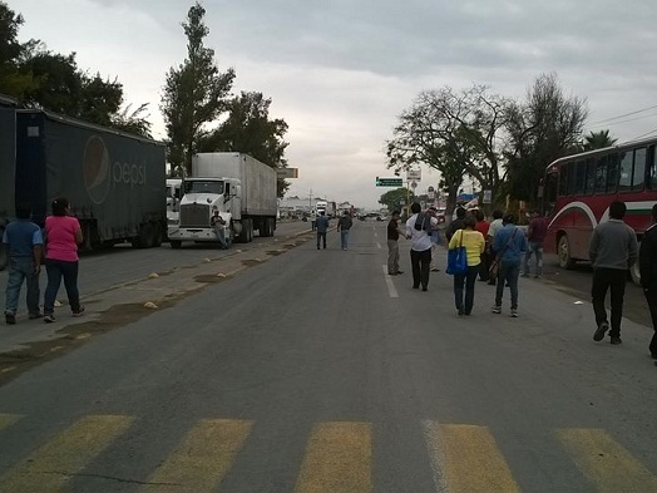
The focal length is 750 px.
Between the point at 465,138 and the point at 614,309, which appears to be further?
the point at 465,138

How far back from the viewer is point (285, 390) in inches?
283

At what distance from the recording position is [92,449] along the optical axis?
5.46 m

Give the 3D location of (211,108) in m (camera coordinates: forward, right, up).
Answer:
(58.65, -9.11, 10.73)

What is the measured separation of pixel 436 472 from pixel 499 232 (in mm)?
8074

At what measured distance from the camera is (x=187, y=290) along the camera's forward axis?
15790 mm

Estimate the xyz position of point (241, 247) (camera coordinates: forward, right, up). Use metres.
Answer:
(33.24, -3.84, -0.06)

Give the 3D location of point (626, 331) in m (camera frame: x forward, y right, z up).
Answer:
(11.07, 4.47, -1.28)

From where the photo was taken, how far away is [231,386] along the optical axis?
7.35 m

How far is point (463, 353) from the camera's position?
29.9 feet

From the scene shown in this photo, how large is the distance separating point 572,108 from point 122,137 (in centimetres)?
3359

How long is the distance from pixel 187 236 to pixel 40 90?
22.0 metres

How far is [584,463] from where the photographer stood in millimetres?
5142

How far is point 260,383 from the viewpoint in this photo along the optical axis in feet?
24.6

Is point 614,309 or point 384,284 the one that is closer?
point 614,309

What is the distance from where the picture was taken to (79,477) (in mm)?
4918

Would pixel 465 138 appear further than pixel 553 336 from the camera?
Yes

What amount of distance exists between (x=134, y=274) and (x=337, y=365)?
1252 centimetres

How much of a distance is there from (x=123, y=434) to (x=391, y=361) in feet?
11.7

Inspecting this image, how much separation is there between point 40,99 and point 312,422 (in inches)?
1883

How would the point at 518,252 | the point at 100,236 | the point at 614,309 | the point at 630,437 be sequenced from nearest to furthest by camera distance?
the point at 630,437, the point at 614,309, the point at 518,252, the point at 100,236

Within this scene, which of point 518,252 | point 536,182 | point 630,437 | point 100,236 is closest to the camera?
point 630,437

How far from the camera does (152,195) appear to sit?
103 feet
